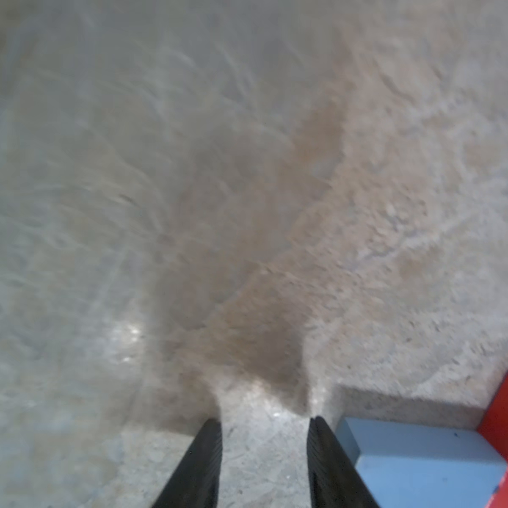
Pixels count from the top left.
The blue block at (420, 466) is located 5 centimetres from the end effector's fingertips.
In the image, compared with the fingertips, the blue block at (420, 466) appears lower.
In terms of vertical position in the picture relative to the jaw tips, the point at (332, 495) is further down.
